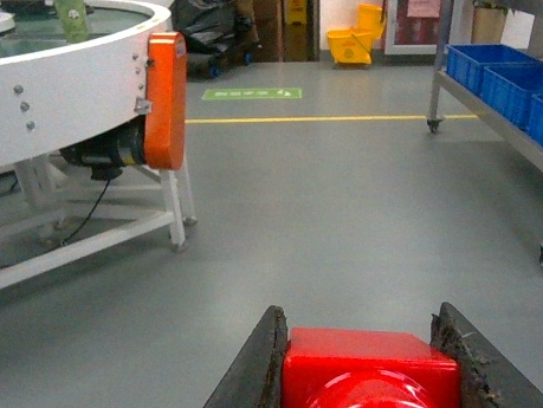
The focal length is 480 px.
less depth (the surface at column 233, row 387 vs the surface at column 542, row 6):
surface at column 233, row 387
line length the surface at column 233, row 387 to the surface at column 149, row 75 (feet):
5.3
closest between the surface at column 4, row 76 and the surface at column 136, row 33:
surface at column 4, row 76
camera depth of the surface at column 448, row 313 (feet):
0.3
